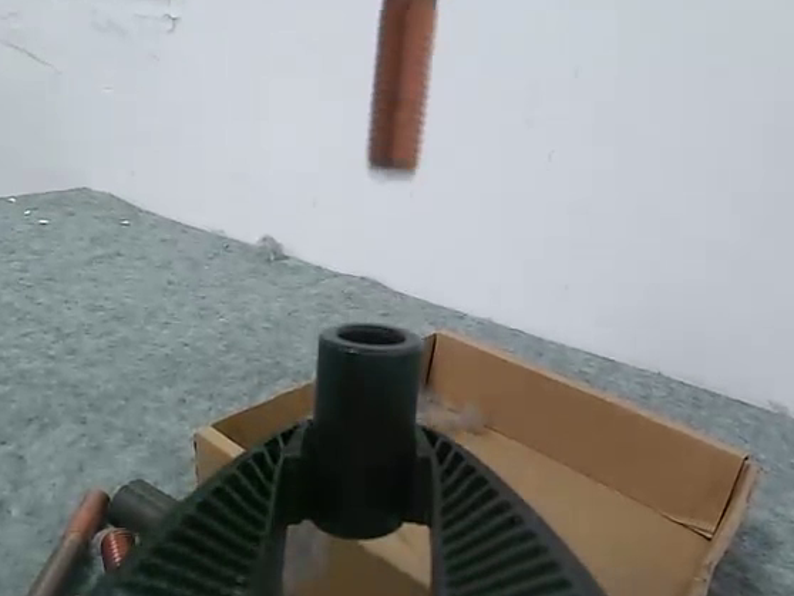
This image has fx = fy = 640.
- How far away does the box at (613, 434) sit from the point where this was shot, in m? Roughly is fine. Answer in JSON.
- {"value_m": 0.30}
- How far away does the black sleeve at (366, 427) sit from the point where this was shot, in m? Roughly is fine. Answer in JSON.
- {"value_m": 0.11}
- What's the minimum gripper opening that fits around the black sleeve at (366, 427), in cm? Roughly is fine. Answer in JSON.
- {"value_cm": 2}
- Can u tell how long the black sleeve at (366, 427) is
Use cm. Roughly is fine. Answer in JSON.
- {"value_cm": 4}
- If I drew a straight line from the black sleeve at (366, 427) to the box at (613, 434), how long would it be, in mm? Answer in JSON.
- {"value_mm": 225}
